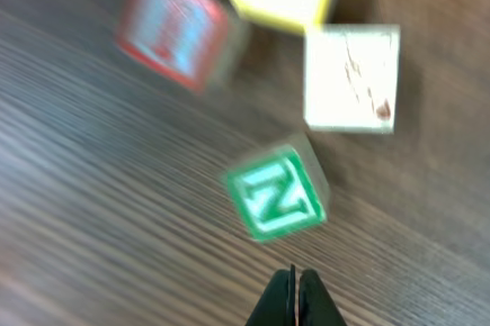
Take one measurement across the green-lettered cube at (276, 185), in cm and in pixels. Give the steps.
Physical size ≈ 3.1 cm
Opposite edges: (262, 153), (297, 230)
Apparent size = √((297 − 262)² + (230 − 153)²) = 85 px
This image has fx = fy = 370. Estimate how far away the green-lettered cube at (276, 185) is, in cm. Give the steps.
Depth = focal length × physical size / apparent size = 370 × 3.1 / 85 = 13.5 cm
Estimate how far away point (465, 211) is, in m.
0.156
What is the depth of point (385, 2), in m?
0.140
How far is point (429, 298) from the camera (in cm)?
16.9
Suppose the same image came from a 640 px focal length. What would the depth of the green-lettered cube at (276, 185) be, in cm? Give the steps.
Depth = focal length × physical size / apparent size = 640 × 3.1 / 85 = 23.3 cm
